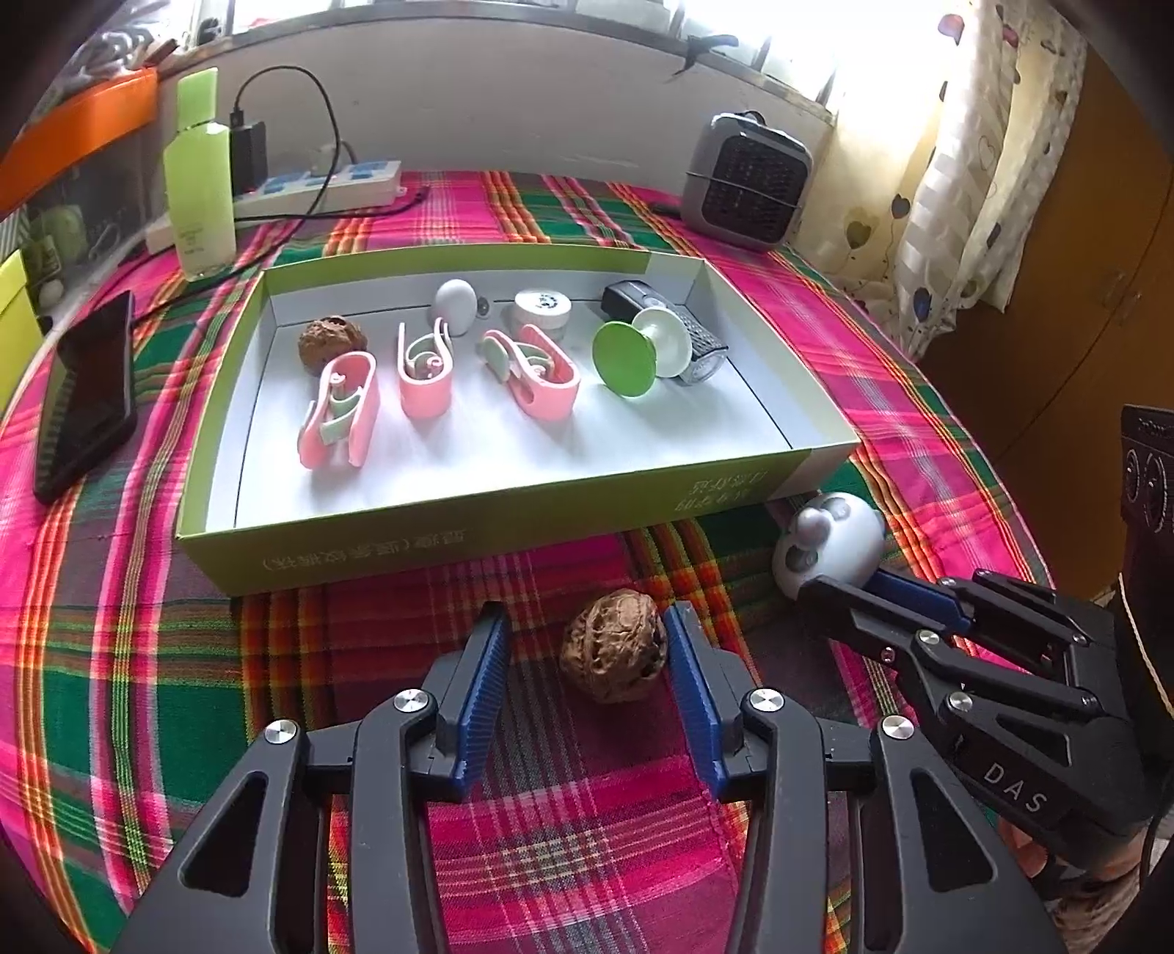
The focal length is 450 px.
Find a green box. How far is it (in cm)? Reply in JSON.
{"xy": [523, 492], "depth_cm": 11.3}
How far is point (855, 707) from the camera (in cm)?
13.2
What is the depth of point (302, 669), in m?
0.10
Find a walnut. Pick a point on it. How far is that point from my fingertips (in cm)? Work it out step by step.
Where the fingertips would meet: pixel (586, 616), depth: about 13.1 cm
Walnut: pixel (613, 654), depth: about 10.6 cm
Ahead = object depth - fingertip depth = 10.6 - 13.1 = -2.5 cm
Right of the fingertips: about 0.7 cm
Down from the fingertips: about 0.3 cm
Total distance = sqrt(ahead^2 + right^2 + down^2) = sqrt((-2.5)^2 + 0.7^2 + 0.3^2) = 2.6 cm
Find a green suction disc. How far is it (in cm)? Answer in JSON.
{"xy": [621, 352], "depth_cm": 18.3}
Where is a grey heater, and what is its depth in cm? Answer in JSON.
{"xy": [748, 173], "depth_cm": 31.5}
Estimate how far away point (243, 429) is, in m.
0.14
